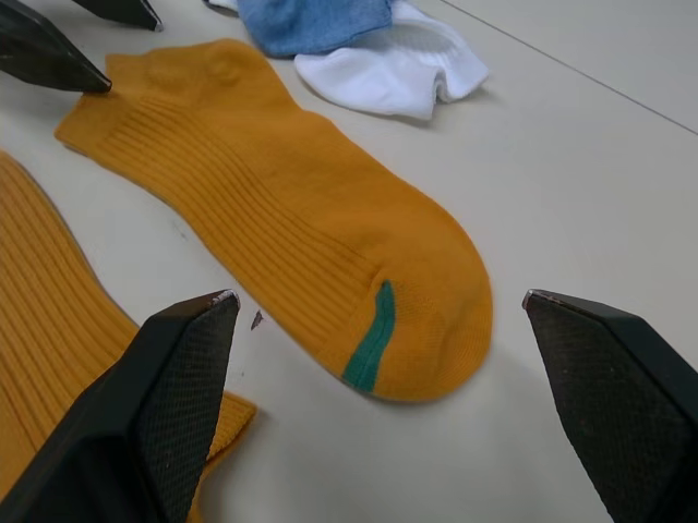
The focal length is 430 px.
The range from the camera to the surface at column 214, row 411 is 8.7 centimeters.
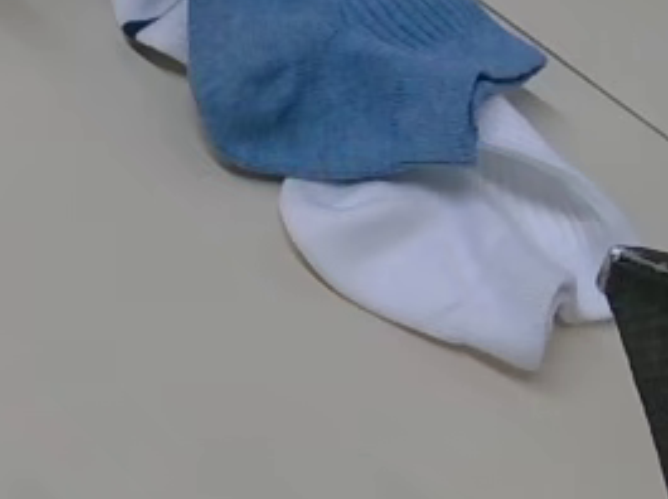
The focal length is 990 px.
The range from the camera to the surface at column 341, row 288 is 24.9 centimeters.
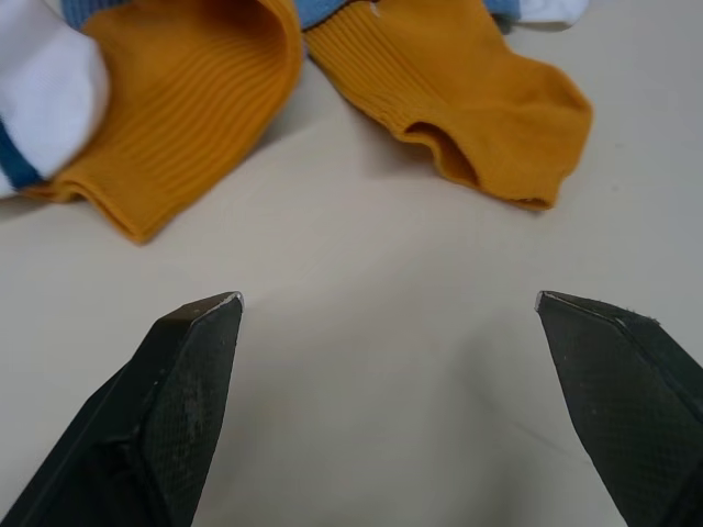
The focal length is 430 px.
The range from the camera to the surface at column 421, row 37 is 19.7 centimeters.
